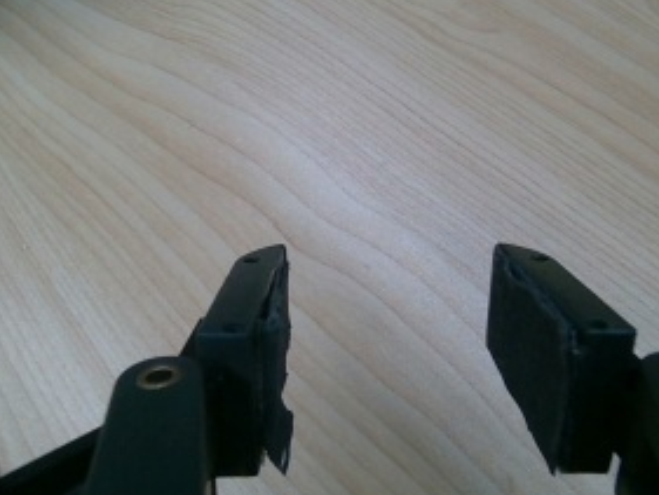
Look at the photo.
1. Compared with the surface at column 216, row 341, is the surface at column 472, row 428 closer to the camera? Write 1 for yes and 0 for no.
0
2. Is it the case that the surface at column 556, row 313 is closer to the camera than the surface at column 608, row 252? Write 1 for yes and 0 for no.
1
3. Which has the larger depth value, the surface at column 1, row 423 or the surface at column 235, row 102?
That's the surface at column 235, row 102.
